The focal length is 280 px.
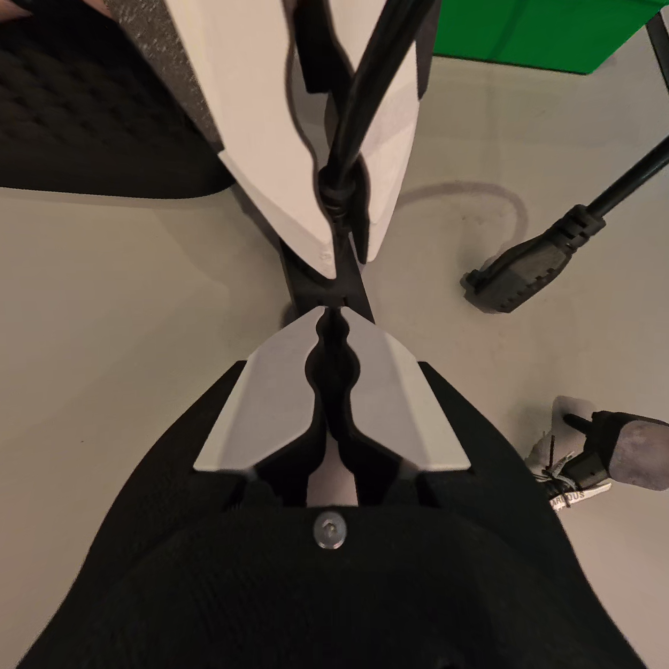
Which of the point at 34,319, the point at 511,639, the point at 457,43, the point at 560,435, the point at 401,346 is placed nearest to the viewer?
the point at 511,639

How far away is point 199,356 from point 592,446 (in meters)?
0.213

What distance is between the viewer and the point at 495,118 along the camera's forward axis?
0.729 feet

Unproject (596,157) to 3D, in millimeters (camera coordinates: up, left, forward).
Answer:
(146, -216, 231)

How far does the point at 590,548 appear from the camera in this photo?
0.543 feet

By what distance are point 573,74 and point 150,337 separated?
397mm

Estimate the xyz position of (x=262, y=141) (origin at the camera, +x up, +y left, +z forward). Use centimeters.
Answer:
(5.6, 2.1, 8.2)

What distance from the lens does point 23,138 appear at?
143 millimetres

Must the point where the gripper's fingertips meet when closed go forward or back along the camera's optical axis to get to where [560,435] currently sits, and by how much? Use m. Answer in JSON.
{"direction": "forward", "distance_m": 0.032}

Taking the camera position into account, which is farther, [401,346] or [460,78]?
[460,78]

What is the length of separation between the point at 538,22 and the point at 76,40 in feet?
1.000

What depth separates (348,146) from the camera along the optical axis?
0.083 meters

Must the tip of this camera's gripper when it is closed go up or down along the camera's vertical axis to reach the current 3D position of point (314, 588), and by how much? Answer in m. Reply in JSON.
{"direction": "down", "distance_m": 0.046}

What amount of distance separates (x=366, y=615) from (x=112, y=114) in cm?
23.4

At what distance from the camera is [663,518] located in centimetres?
17.7

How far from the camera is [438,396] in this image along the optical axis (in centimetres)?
8.4

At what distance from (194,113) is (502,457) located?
0.117m

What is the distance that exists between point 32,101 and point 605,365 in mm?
377

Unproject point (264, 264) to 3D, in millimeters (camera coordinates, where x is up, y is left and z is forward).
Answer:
(42, 42, 170)

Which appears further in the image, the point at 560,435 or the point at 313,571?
the point at 560,435

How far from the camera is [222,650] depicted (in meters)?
0.038

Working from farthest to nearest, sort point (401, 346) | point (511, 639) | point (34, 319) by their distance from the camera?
point (34, 319)
point (401, 346)
point (511, 639)

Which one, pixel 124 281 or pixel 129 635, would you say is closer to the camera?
pixel 129 635

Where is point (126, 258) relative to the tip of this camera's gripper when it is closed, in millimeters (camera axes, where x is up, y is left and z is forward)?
(36, 116, 12)

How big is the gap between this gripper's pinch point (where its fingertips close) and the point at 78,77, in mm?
195

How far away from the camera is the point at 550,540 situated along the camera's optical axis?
0.052m

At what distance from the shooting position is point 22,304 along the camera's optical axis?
0.475ft
